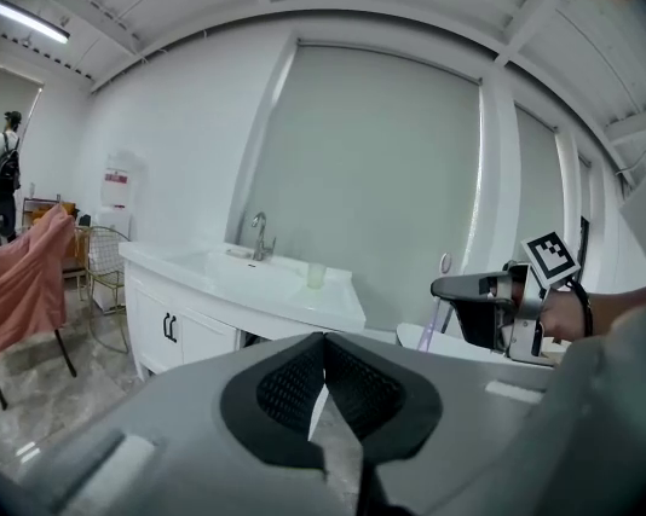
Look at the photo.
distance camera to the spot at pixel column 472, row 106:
911 millimeters
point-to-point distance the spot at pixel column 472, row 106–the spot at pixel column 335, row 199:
1375 millimeters
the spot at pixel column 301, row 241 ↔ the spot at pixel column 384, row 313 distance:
709 millimeters
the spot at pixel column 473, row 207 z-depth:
1015 millimeters
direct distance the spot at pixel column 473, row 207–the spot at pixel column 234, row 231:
1615 millimeters
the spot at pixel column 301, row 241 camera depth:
1126 millimeters
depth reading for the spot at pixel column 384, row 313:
1140 millimeters
